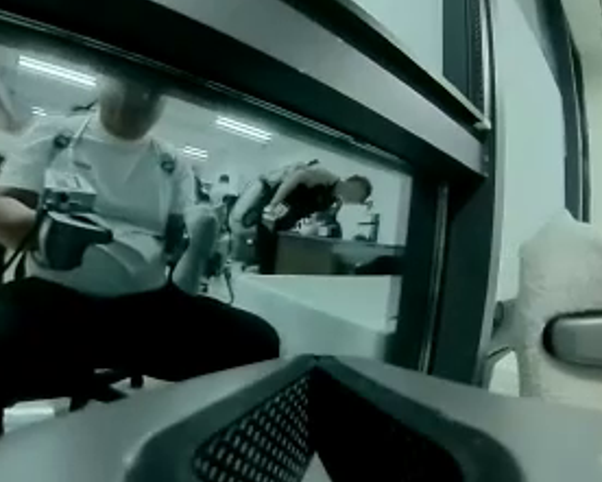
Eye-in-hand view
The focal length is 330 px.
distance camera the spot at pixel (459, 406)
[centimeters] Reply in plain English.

Looks like 7.5 cm.

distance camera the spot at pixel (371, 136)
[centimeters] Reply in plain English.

Looks like 39.9 cm.

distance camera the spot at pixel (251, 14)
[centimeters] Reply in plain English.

Looks like 22.5 cm.

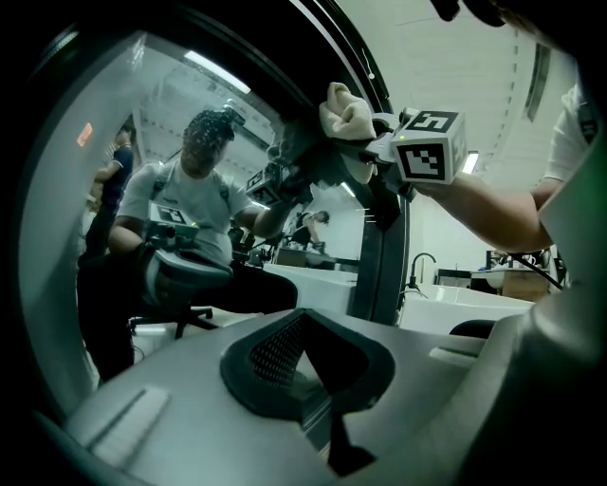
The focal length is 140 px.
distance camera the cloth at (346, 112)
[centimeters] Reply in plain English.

Looks like 13.7 cm.

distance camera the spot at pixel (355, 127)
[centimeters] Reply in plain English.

Looks like 13.8 cm.

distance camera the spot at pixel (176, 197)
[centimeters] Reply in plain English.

Looks like 34.4 cm.

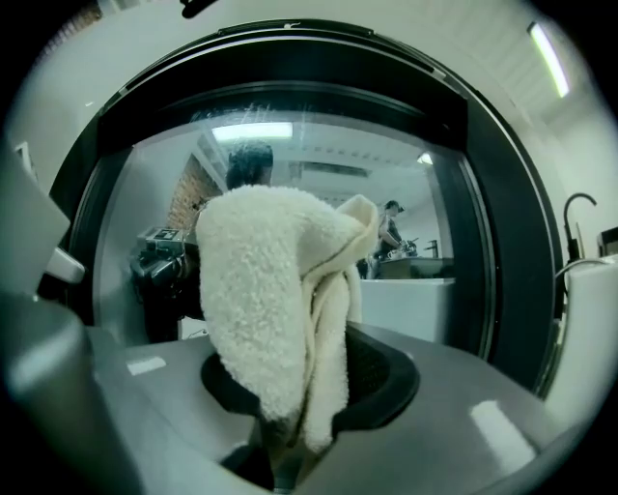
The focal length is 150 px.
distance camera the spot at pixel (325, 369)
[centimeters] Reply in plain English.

Looks like 7.0 cm.

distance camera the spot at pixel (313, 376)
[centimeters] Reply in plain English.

Looks like 6.9 cm.

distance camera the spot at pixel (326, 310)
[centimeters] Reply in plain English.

Looks like 8.0 cm.

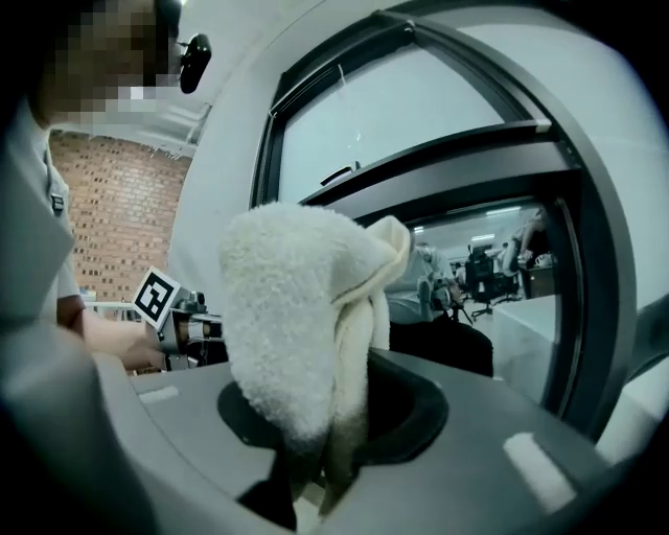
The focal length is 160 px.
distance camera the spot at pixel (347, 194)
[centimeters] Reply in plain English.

Looks like 31.2 cm.

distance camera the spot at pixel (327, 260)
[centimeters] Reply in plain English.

Looks like 6.3 cm.

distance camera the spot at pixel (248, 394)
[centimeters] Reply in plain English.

Looks like 4.8 cm.

